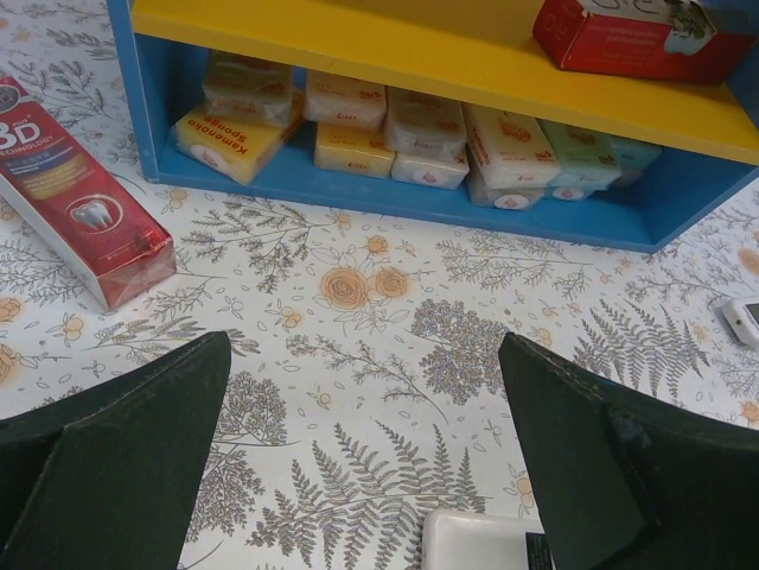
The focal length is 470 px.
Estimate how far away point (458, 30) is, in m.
0.35
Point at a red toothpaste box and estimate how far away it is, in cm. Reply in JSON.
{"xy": [75, 204], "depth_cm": 30.7}
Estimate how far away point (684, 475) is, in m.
0.06
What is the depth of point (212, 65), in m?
0.37
